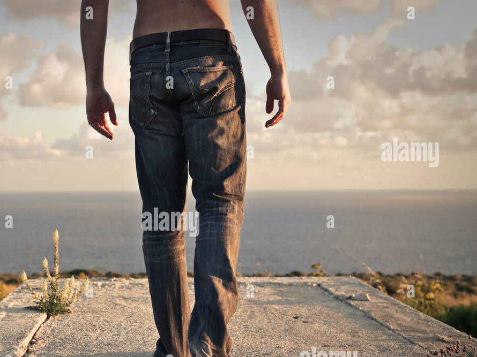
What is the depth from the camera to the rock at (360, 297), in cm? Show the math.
Opposite edges: (348, 297), (370, 298)
True size across the line of sight ≈ 19.0 cm
Size in pixels = √((370 - 348)² + (298 - 297)²) = 22 px
Focal length ≈ 530 px
Depth = focal length × true size / size in pixels = 530 × 19.0 / 22 = 457.7 cm
